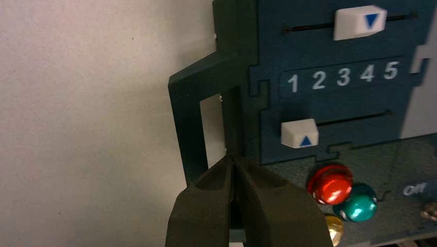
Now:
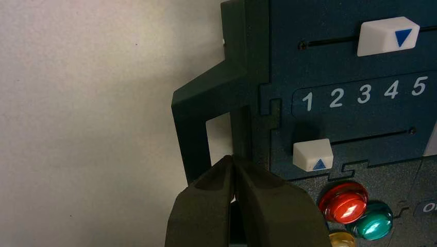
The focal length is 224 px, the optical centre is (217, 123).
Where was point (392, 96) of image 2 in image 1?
[368, 80]
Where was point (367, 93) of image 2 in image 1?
[346, 76]
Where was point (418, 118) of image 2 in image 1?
[393, 101]
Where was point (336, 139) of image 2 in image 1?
[320, 120]
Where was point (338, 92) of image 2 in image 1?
[320, 74]
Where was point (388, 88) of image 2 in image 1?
[364, 71]
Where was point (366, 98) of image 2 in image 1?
[346, 81]
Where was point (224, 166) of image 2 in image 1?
on the gripper
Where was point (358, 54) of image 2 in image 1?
[335, 39]
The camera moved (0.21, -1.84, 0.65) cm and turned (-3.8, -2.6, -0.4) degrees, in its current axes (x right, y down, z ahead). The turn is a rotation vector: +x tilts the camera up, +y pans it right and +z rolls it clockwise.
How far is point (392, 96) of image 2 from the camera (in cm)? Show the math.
Match in image 1: (368, 80)
Lens distortion: small
Without the rotation = (368, 80) rotated by (3.8, 2.6, 0.4) degrees = (386, 64)
Shift in y = 64 − 96 = -32 px
Pixels from centre = 64 − 123 = -59 px
Depth = (focal length × move down − pixels from centre × move ahead) / shift = (224 × (-1.84) − (-59) × 0.65) / (-32) = (-412.16 − (-38.35)) / (-32) = -373.81 / (-32) = 11.7 cm
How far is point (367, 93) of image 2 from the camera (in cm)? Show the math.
Match in image 1: (346, 76)
Lens distortion: small
Without the rotation = (346, 76) rotated by (3.8, 2.6, 0.4) degrees = (363, 60)
Shift in y = 60 − 93 = -33 px
Pixels from centre = 60 − 123 = -63 px
Depth = (focal length × move down − pixels from centre × move ahead) / shift = (224 × (-1.84) − (-63) × 0.65) / (-33) = (-412.16 − (-40.95)) / (-33) = -371.21 / (-33) = 11.2 cm
